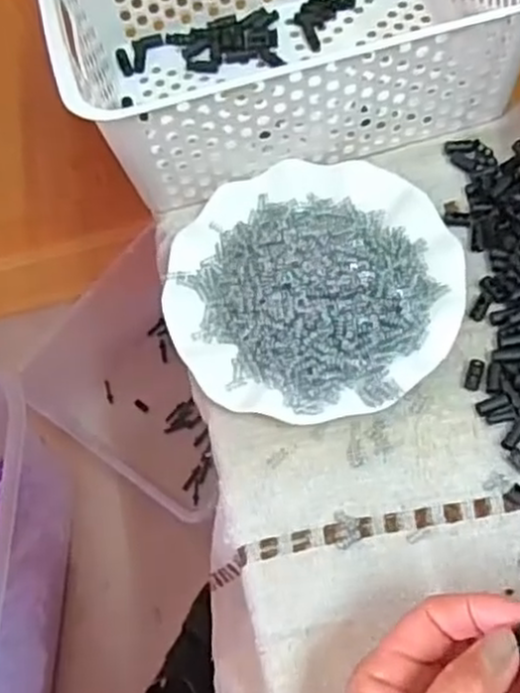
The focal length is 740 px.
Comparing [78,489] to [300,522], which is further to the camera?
[78,489]

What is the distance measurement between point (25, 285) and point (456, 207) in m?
0.706

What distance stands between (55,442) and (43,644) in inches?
9.30

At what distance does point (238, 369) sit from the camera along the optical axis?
1.482 ft

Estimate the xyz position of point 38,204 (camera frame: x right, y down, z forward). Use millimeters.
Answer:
(-260, -168, 895)

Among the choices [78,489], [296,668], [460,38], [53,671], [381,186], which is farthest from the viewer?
[78,489]

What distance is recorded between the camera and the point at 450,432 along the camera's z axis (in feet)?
1.415

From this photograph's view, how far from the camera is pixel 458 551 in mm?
402

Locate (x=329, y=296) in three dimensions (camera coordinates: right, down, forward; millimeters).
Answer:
(41, -29, 434)

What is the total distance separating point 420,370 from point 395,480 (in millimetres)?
65

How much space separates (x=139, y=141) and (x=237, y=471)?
0.682ft

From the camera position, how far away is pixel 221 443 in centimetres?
44.3

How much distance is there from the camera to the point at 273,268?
44.7cm

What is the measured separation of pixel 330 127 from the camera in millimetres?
485

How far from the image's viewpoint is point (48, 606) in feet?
2.800

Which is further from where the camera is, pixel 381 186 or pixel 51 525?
pixel 51 525

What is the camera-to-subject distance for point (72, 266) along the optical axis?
1.036m

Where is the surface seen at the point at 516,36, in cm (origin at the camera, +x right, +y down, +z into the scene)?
(15.7, -19.0, 44.7)

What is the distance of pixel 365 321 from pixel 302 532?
5.01 inches

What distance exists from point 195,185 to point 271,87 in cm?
9.3

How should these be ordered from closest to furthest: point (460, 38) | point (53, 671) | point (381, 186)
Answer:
point (460, 38) → point (381, 186) → point (53, 671)

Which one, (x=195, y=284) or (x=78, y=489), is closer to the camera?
(x=195, y=284)

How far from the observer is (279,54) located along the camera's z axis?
0.582m
